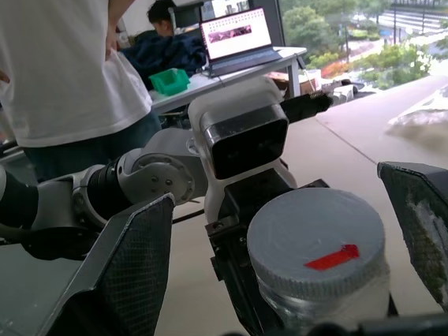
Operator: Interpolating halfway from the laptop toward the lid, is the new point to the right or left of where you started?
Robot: Right
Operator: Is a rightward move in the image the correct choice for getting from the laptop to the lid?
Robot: Yes
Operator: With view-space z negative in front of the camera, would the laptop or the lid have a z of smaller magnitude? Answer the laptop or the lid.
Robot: The lid
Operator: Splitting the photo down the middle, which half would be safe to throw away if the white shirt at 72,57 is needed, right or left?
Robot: Right
